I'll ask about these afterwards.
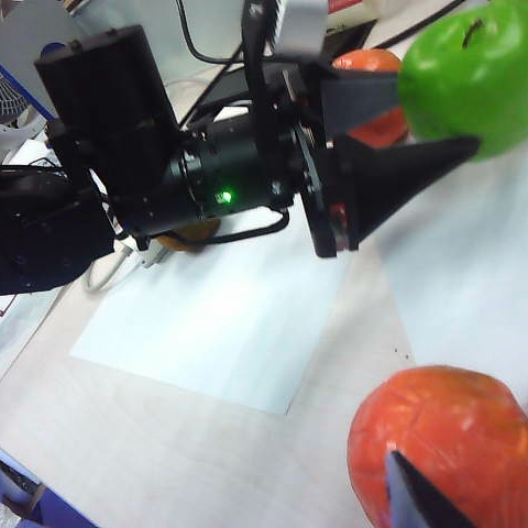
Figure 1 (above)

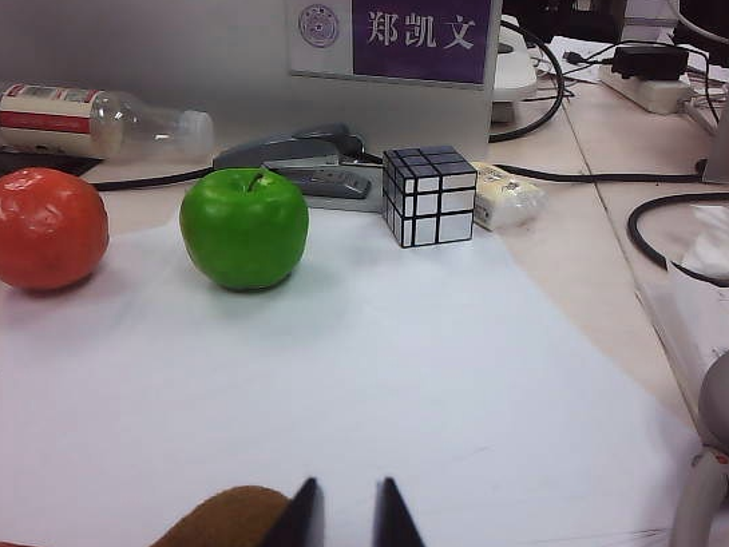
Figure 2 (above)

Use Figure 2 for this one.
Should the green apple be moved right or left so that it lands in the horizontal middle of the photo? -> Right.
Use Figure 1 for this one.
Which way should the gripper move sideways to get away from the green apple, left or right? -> Left.
